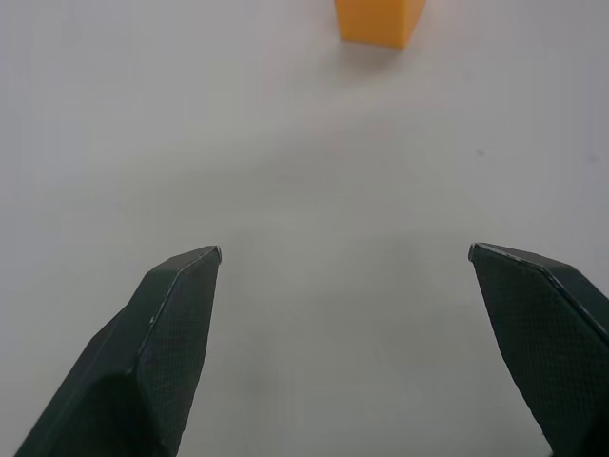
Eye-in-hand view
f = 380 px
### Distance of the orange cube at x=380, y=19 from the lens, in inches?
I'd say 5.9 in.

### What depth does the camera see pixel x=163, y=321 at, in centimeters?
Maybe 6.4 cm.

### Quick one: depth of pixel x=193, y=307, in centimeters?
Maybe 7.8 cm.

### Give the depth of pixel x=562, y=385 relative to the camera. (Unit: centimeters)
Pixel x=562, y=385 sits about 6.5 cm away.

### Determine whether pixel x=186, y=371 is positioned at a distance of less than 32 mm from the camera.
no

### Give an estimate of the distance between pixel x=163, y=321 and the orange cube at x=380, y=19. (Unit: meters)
I get 0.143 m.

